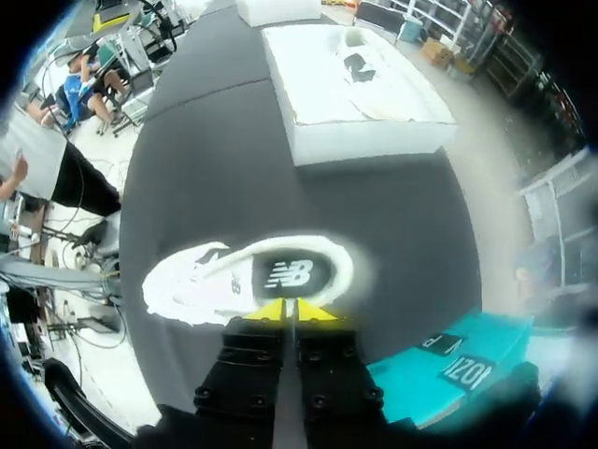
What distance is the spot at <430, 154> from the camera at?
about 0.303 metres
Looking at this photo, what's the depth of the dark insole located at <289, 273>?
about 0.224 metres
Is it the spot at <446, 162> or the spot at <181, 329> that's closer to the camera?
the spot at <181, 329>
